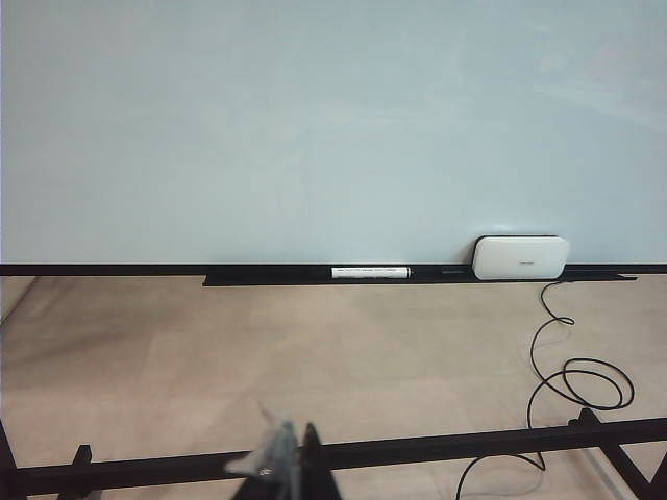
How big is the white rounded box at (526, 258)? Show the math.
Actual span: about 13.2 cm
Edge pixels: (472, 258), (566, 258)
Apparent span = 566 - 472 = 94 px
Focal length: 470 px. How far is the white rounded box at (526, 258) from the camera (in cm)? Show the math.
Distance from the camera = focal length * actual span / apparent span = 470 * 13.2 / 94 = 66.0 cm
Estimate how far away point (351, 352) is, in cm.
156.0
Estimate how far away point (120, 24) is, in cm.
48.0
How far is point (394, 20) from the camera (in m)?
0.513
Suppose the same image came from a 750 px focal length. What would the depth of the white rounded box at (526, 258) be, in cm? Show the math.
Distance from the camera = focal length * actual span / apparent span = 750 * 13.2 / 94 = 105.3 cm
